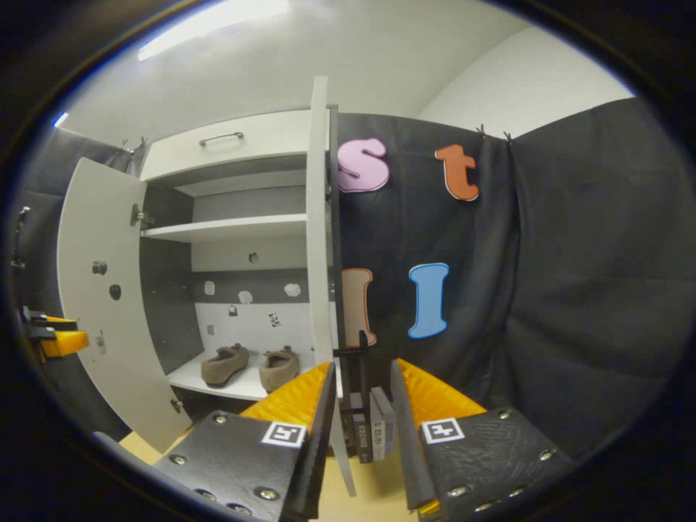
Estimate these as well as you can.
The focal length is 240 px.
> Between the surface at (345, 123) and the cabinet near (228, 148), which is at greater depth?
The surface at (345, 123).
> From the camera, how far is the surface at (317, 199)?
177 mm.
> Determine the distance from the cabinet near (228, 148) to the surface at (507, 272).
1002 mm.
